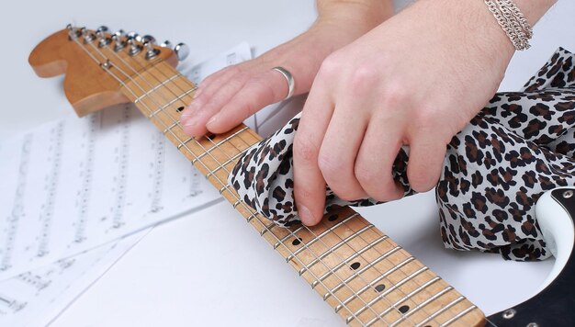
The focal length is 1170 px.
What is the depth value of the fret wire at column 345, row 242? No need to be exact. ~67 centimetres
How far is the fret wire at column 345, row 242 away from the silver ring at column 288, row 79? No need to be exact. ~20 centimetres
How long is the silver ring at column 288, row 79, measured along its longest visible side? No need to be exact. ~2 centimetres
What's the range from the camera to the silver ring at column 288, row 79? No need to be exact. ~83 centimetres
